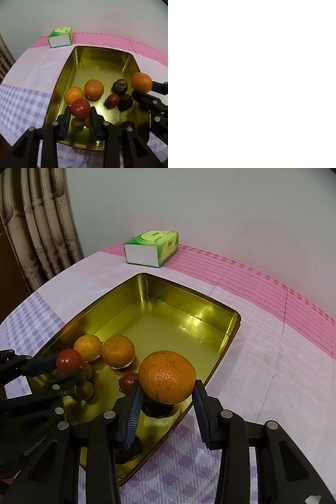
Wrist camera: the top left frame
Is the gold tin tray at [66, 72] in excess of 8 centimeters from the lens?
Yes

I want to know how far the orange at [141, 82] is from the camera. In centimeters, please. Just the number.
9.8

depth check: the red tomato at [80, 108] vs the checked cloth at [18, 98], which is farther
checked cloth

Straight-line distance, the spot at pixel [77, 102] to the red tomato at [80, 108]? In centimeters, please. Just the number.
0.9

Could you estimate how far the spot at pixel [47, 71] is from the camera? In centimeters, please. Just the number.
22.6

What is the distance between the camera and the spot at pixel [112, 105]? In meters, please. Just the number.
0.145

